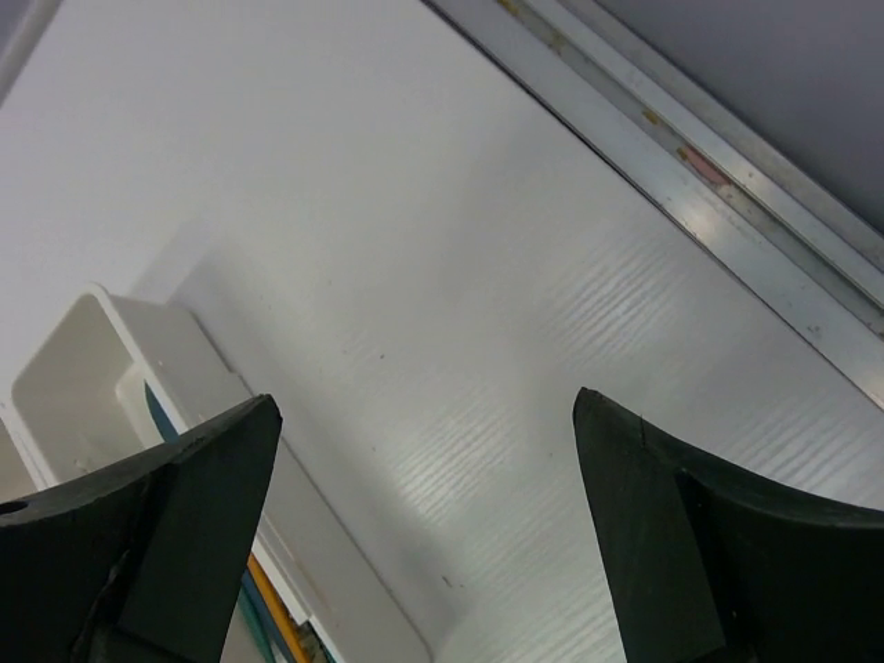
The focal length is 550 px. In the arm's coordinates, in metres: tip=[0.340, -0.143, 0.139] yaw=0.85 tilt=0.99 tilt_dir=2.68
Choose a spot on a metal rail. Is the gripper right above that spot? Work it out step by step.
Metal rail: at (718, 181)
Spot straight below the gripper: (525, 391)
Offset right in the picture ~ 0.087 m
Offset up in the picture ~ 0.091 m
Picture right, in the arm's axes = (cos(yaw), sin(yaw)) = (cos(0.85), sin(0.85)) = (0.660, 0.751)
Picture up, in the arm's axes = (-sin(yaw), cos(yaw)) = (-0.751, 0.660)
Move = offset right * picture right + offset up * picture up = 0.087 * (0.660, 0.751) + 0.091 * (-0.751, 0.660) = (-0.011, 0.125) m
New position = tip + move = (0.340, -0.143) + (-0.011, 0.125) = (0.329, -0.018) m
Length of the move = sqrt((-0.011)**2 + 0.125**2) = 0.125 m
Lined up (within 0.02 m)? 0.125 >= 0.02, so no
